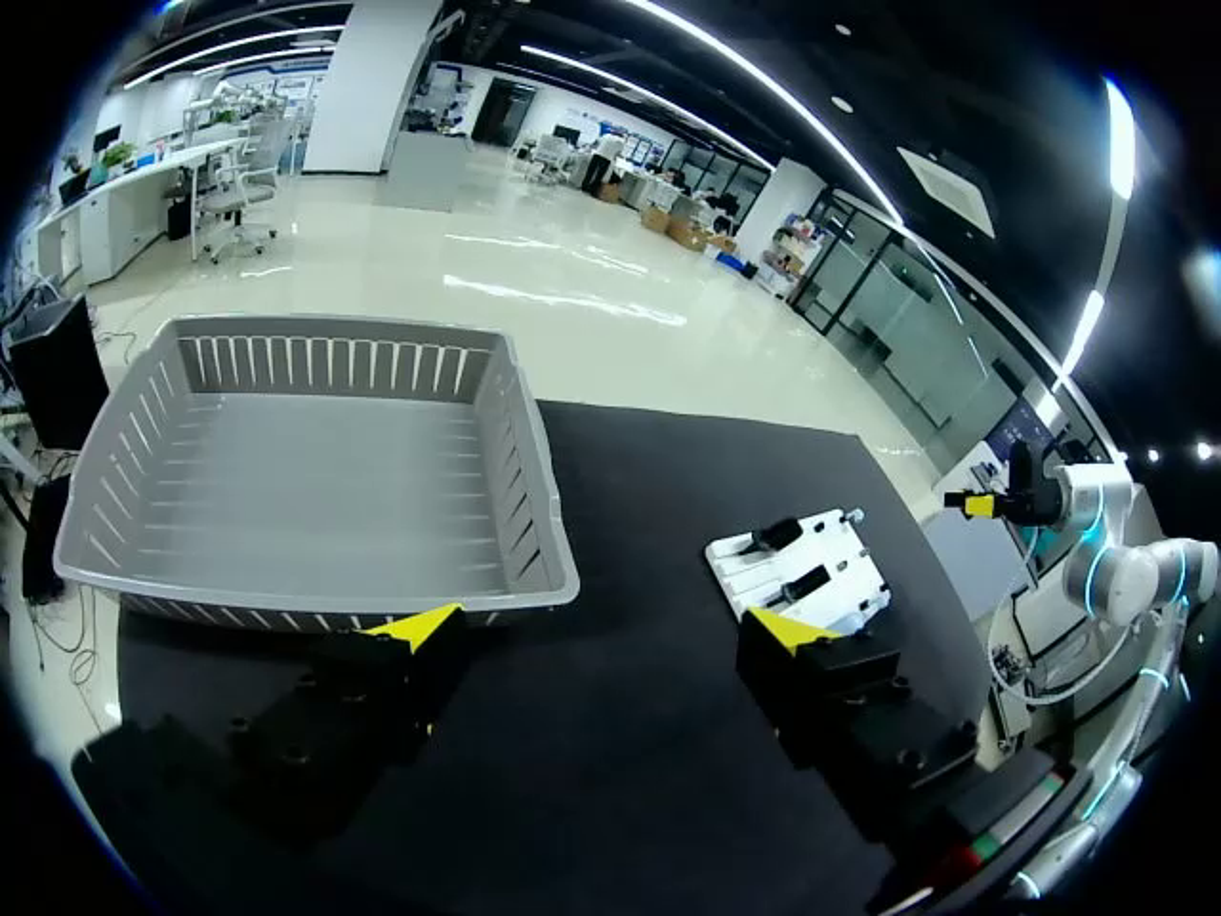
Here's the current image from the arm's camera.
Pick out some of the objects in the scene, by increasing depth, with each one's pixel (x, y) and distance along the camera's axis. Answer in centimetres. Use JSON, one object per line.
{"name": "white plastic device", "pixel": [853, 592], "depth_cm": 41.4}
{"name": "cardboard box", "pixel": [687, 233], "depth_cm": 526.4}
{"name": "cardboard box", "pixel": [655, 218], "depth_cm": 534.4}

